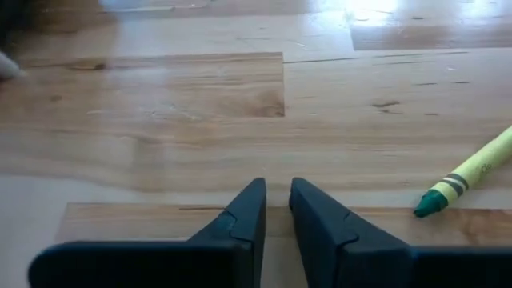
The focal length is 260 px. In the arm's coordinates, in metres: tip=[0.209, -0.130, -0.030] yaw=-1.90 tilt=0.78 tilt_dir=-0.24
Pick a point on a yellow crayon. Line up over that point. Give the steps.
Yellow crayon: at (494, 152)
Where the gripper would land: (281, 191)
Gap right in the image ≈ 0.086 m
Gap up in the image ≈ 0.012 m
Image right, in the arm's axes = (cos(yaw), sin(yaw)) = (cos(-1.90), sin(-1.90)) = (-0.323, -0.946)
Image up, in the arm's axes = (-sin(yaw), cos(yaw)) = (0.946, -0.323)
Move = gap right × image right + gap up × image up = 0.086 × (-0.323, -0.946) + 0.012 × (0.946, -0.323) = (-0.016, -0.085) m
New position = tip + move = (0.209, -0.130) + (-0.016, -0.085) = (0.193, -0.215) m
Distance to move = √((-0.016)² + (-0.085)²) = 0.086 m
Already lined up (within 0.02 m)? 0.086 ≥ 0.02, so no
